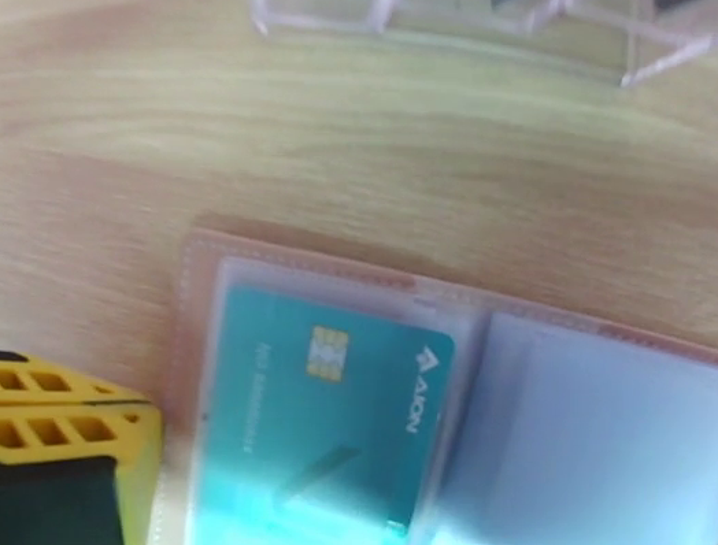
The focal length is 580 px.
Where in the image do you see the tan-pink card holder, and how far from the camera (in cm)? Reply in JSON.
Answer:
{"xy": [200, 267], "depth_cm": 14.3}

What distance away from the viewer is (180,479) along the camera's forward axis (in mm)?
146

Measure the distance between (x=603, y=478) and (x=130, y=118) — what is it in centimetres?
15.3

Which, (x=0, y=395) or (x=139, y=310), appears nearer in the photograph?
(x=0, y=395)

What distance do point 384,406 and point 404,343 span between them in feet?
0.05

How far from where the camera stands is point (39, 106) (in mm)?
156

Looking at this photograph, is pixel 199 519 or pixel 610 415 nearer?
pixel 610 415

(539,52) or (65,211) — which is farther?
(65,211)

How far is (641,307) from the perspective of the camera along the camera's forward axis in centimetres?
11.8

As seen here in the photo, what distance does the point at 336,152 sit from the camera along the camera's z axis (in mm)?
134

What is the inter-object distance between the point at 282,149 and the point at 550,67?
67 mm

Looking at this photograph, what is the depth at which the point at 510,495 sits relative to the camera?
123 mm

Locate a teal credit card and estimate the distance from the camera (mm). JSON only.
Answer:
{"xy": [333, 445], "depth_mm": 126}

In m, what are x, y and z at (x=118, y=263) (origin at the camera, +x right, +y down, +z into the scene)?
(-0.066, -0.003, 0.149)

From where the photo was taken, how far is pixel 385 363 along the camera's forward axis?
0.403ft

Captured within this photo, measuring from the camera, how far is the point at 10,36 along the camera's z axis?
0.526ft

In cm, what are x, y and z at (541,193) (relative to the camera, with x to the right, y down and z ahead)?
(4.1, -1.8, 12.3)

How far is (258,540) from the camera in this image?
133 millimetres

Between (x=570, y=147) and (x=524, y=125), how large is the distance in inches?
0.46
